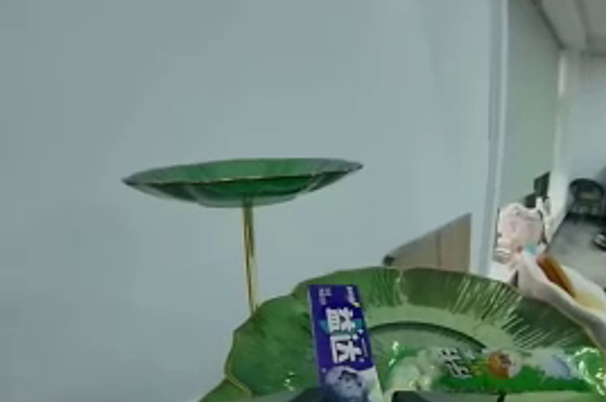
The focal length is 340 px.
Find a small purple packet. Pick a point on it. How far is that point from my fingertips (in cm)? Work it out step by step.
Where the fingertips would meet: pixel (380, 382), depth ~ 11.0 cm
Small purple packet: pixel (349, 385), depth ~ 11.8 cm
Ahead = object depth - fingertip depth = 11.8 - 11.0 = 0.8 cm
Right of the fingertips ~ -1.1 cm
Down from the fingertips ~ 0.5 cm
Straight-line distance = sqrt(ahead**2 + right**2 + down**2) = sqrt(0.8**2 + (-1.1)**2 + 0.5**2) = 1.4 cm
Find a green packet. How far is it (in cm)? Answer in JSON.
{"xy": [414, 369], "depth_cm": 16.5}
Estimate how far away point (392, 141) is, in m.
0.837
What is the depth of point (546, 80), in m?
3.120
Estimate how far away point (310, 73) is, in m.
0.593
